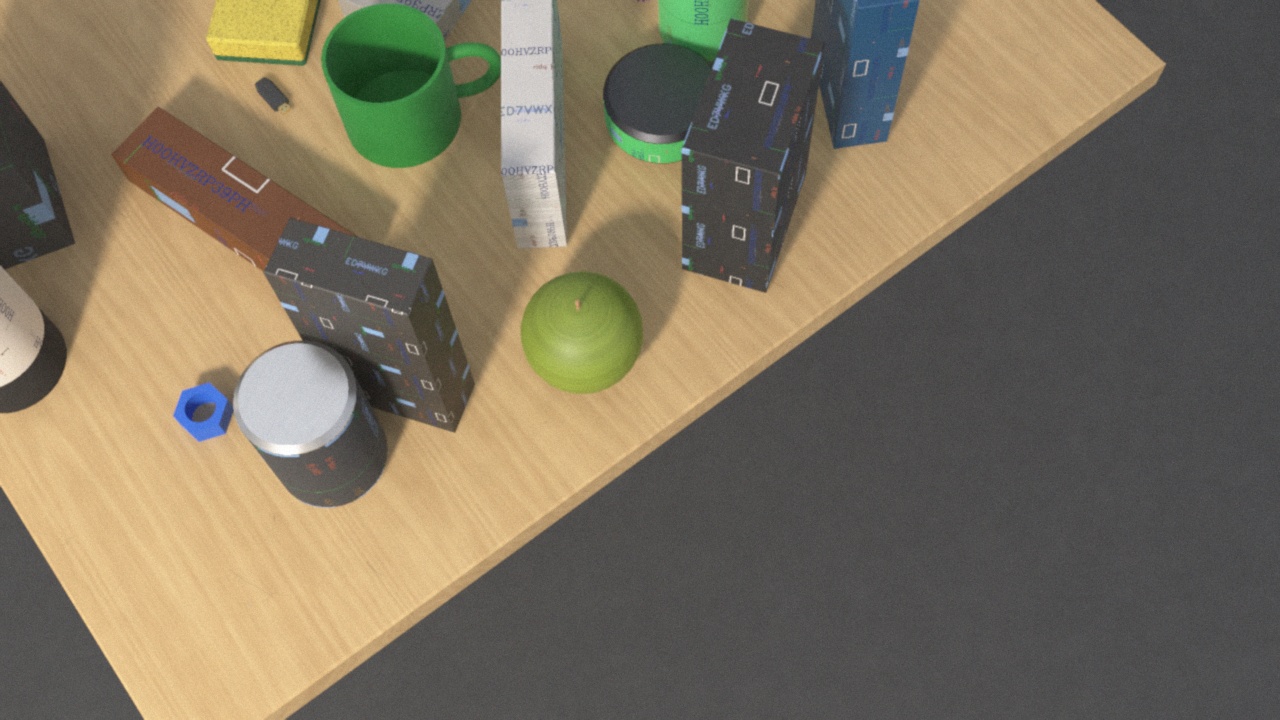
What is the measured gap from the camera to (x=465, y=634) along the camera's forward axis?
155.6cm

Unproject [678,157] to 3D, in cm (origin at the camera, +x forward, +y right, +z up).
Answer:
(105.4, 2.8, 14.5)

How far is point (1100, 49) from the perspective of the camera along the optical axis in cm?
109.3

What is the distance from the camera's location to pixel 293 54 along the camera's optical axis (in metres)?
1.093

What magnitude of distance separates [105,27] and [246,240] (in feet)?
0.831

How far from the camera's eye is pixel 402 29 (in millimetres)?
1052

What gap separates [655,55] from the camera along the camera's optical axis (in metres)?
1.060

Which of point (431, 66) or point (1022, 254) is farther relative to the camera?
point (1022, 254)

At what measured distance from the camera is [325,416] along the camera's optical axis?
874mm

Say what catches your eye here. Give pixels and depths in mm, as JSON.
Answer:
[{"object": "plug", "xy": [273, 95], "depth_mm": 1090}, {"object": "mug", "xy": [394, 70], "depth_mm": 1098}]

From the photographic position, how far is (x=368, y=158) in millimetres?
1069

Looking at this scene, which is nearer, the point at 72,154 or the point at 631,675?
the point at 72,154

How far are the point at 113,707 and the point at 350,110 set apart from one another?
825 mm

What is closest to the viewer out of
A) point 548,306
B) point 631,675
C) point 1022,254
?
point 548,306

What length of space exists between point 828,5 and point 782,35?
0.109 meters

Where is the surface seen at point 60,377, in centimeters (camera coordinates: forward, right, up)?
(100.9, -39.7, -1.2)

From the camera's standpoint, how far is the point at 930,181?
105.2 cm

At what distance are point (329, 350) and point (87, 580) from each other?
232 millimetres
